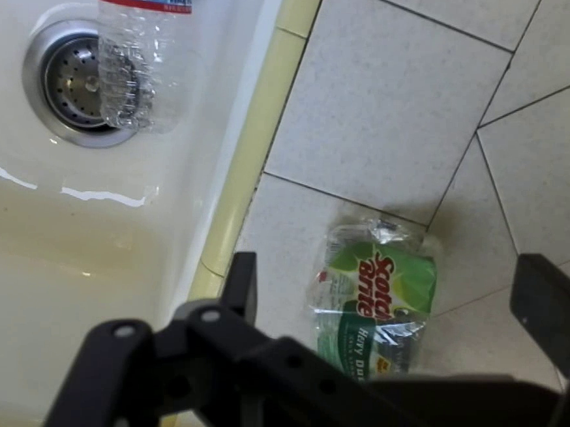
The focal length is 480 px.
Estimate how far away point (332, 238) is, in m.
0.290
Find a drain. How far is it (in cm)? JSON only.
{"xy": [74, 79], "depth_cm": 44.1}
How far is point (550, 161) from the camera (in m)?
0.281
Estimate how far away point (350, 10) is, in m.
0.250
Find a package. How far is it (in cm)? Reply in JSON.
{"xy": [370, 296], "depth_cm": 27.6}
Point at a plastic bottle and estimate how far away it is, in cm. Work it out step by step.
Position in the image: (145, 61)
Edges: (100, 57), (191, 57)
Size in the image = 191 − 100 = 91 px
True size ≈ 8.0 cm
Distance = focal length × true size / size in the image = 480 × 8.0 / 91 = 42.2 cm
